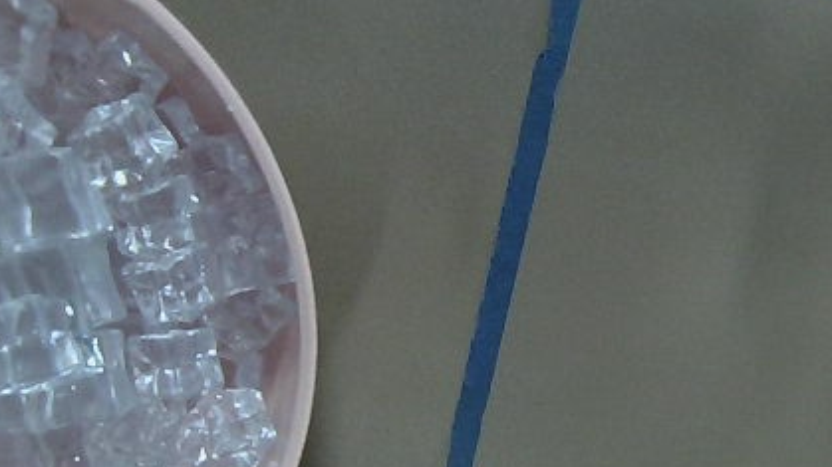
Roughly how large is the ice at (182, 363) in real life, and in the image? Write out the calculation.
True span ≈ 2.3 cm
Endpoints: (133, 372), (217, 358)
Apparent span = √((217 − 133)² + (372 − 358)²) = 85 px
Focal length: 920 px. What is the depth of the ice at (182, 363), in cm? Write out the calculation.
Depth = focal length × true span ÷ apparent span = 920 × 2.3 ÷ 85 = 24.9 cm
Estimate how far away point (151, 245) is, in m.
0.253
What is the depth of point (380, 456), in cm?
31.9
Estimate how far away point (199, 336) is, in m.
0.262
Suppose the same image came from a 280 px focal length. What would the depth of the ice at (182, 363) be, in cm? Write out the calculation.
Depth = focal length × true span ÷ apparent span = 280 × 2.3 ÷ 85 = 7.6 cm
